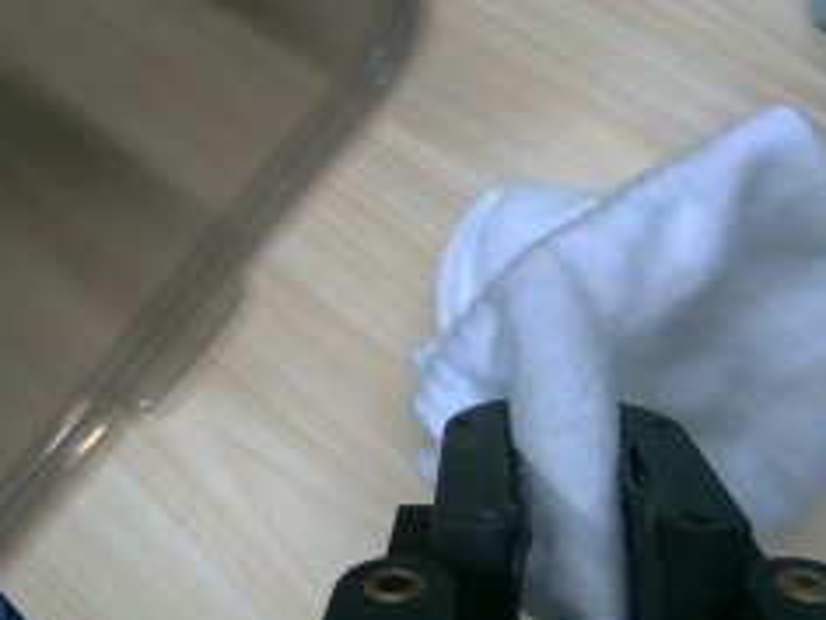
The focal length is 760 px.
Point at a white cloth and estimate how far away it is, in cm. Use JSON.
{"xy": [586, 288], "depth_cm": 10.9}
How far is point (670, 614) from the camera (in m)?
0.08
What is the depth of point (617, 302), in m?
0.11
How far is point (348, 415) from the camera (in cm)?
18.3
